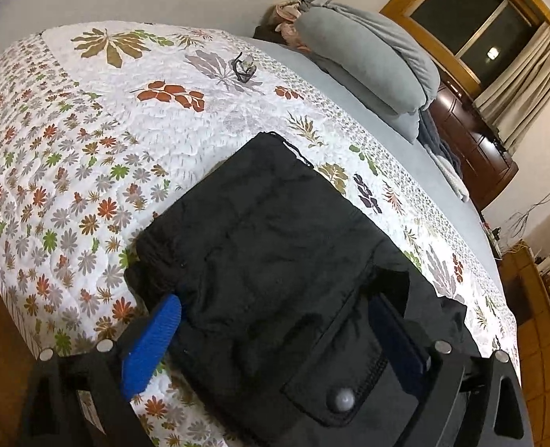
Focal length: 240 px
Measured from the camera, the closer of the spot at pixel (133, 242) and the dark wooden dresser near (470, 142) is the spot at pixel (133, 242).
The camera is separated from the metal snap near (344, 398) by 10.9 cm.
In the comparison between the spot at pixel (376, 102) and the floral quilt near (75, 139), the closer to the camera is the floral quilt near (75, 139).
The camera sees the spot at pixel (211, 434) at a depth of 10.0 cm.
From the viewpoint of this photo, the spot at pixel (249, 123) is 28.6 cm away.
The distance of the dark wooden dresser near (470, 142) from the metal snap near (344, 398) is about 214.1 cm.
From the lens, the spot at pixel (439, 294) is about 35.8 cm away.
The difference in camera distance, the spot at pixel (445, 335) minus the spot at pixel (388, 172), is -37.8 cm.
